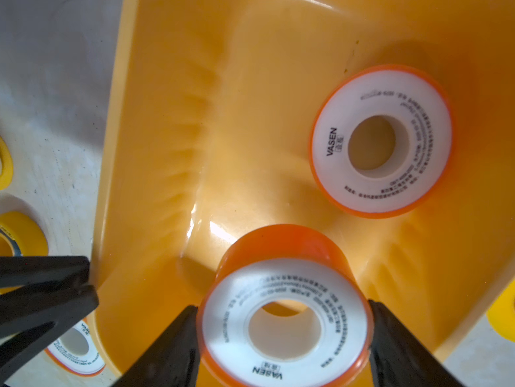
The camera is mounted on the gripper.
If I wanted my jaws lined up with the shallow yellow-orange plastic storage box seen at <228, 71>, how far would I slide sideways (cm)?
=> Compared with the fingertips, the shallow yellow-orange plastic storage box seen at <228, 71> sits off to the side by 3.6 cm to the left.
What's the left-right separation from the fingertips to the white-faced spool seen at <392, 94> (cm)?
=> The horizontal offset in the image from the tool tip to the white-faced spool seen at <392, 94> is 5.4 cm to the right.
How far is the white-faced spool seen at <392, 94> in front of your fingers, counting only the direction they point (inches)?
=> The white-faced spool seen at <392, 94> lies ahead of the gripper tips, along the gripper axis, by 2.3 in.
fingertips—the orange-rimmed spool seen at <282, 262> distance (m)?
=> The orange-rimmed spool seen at <282, 262> is located 0.025 m from the end effector's fingertips.
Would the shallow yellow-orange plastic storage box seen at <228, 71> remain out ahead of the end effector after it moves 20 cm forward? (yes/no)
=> No
